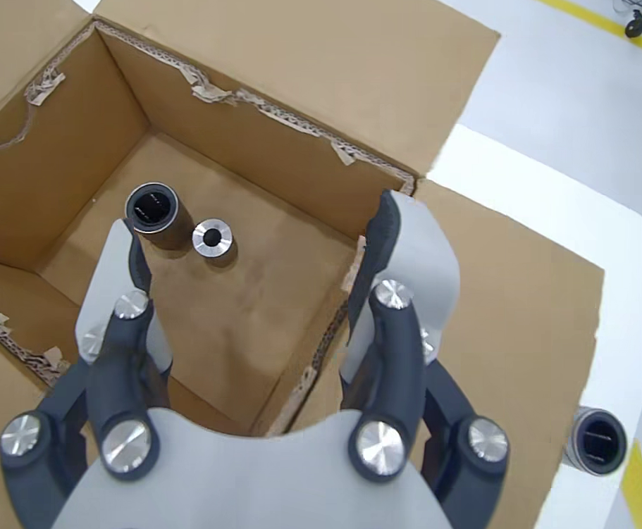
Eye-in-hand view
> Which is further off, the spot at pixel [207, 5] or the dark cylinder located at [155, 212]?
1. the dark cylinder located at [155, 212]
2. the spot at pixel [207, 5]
1.
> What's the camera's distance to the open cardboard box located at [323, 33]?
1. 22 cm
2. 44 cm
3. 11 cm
1.
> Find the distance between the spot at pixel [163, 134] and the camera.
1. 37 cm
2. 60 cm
1.
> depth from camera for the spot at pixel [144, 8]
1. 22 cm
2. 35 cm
1.
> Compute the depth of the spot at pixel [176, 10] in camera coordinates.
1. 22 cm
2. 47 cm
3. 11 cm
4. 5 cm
1.
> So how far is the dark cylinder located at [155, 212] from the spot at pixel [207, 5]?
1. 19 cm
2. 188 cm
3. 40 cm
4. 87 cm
1.
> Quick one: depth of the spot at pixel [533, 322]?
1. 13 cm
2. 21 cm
2.
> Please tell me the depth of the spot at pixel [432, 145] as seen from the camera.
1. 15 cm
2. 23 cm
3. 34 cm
2.
